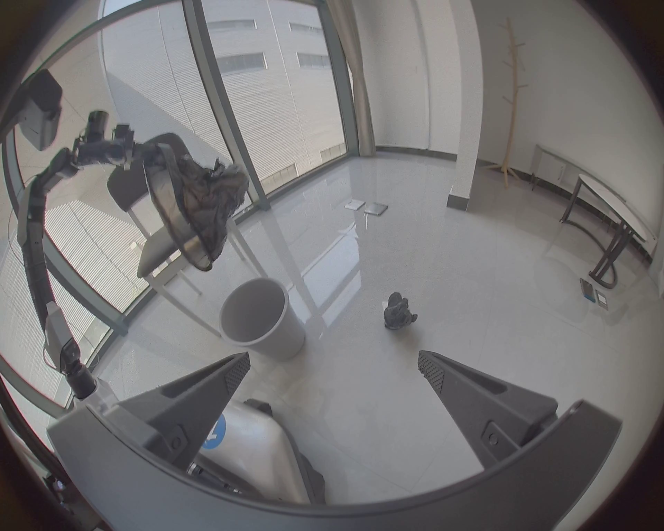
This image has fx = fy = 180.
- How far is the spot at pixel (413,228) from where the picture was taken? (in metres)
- about 0.94 m
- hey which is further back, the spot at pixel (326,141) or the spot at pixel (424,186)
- the spot at pixel (326,141)
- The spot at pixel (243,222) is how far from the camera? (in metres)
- about 1.39 m
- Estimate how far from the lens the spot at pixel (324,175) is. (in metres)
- about 1.78 m
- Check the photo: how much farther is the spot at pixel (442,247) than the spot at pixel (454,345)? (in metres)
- about 0.30 m
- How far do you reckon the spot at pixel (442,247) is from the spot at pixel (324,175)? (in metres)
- about 1.46 m
